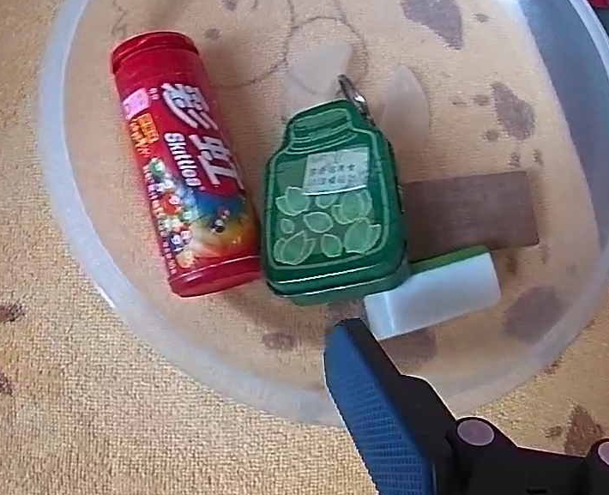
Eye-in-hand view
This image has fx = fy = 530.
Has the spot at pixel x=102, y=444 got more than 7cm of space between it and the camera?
yes
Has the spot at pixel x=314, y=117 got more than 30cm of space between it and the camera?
no
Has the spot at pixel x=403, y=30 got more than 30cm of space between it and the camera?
no
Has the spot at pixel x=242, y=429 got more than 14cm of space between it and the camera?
yes
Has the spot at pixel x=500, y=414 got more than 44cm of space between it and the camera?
no
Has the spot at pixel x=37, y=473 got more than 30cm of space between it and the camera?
no
